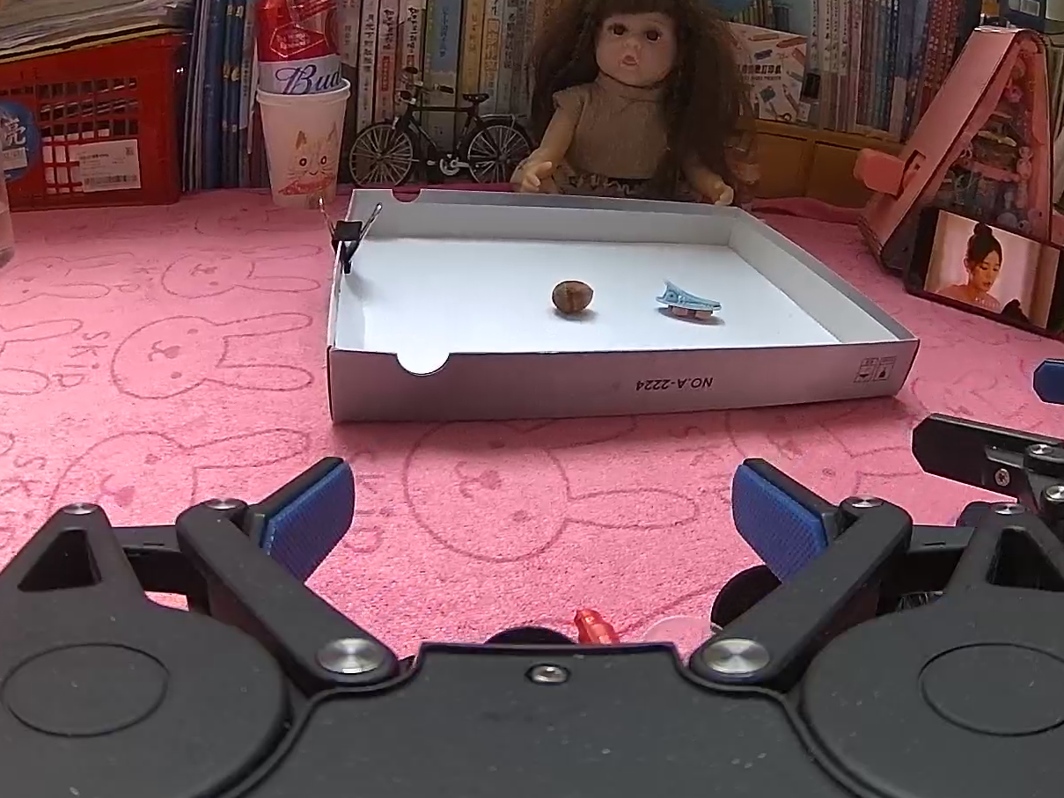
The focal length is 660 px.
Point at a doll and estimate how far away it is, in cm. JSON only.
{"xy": [637, 80], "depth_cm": 50.6}
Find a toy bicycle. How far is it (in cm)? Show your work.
Position in the image: (387, 151)
Edges: (362, 130), (517, 123)
Apparent size = √((517 − 362)² + (130 − 123)²) = 155 px
Actual size ≈ 14.3 cm
Depth = focal length × actual size ÷ apparent size = 660 × 14.3 ÷ 155 = 60.9 cm
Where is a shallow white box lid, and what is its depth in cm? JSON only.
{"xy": [442, 322], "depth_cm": 34.4}
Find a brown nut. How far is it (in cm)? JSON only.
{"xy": [574, 295], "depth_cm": 36.7}
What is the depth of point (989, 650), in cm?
5.1
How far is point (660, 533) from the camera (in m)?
0.23
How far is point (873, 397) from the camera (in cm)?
32.7
